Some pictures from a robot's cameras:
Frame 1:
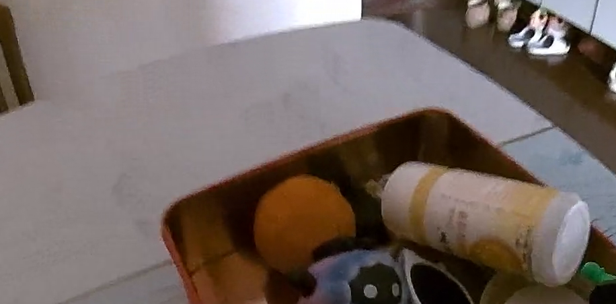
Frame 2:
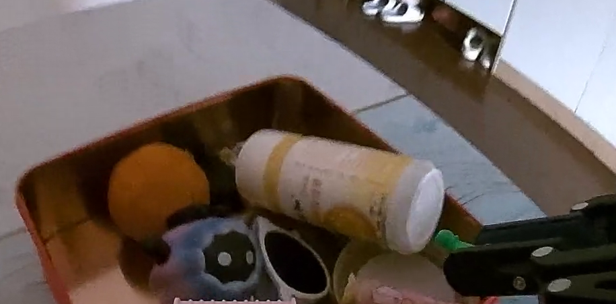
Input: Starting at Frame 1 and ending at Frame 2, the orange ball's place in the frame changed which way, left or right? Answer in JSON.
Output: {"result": "left"}
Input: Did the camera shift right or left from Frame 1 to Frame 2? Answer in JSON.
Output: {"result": "right"}
